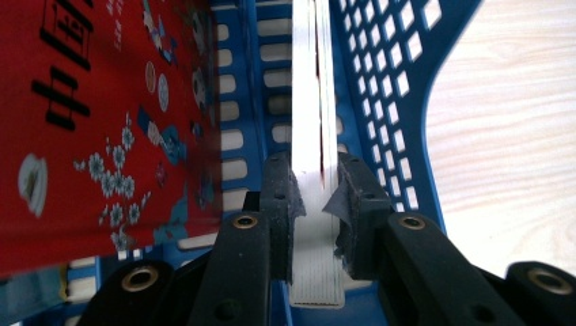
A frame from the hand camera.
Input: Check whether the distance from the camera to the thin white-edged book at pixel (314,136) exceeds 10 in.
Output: nope
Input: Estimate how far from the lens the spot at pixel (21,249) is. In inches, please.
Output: about 2.4 in
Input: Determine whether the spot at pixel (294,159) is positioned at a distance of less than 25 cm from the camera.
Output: yep
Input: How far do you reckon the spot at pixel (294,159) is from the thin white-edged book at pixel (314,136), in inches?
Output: about 0.5 in
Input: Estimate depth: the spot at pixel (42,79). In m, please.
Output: about 0.068 m
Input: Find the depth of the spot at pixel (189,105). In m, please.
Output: about 0.167 m
